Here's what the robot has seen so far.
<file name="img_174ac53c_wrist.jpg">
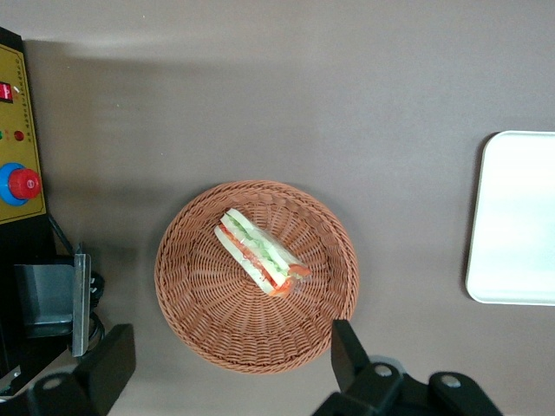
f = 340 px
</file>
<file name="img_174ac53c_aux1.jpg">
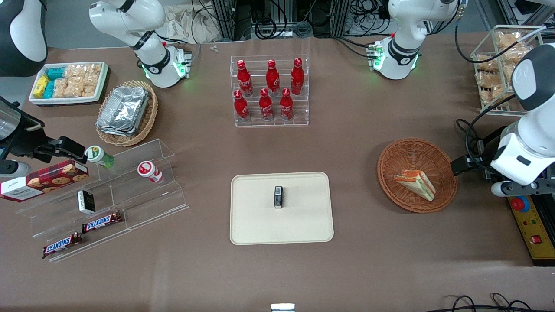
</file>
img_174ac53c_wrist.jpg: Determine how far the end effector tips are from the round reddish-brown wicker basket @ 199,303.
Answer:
about 15.7 inches
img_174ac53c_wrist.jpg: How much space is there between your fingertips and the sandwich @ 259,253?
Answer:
about 10.3 inches
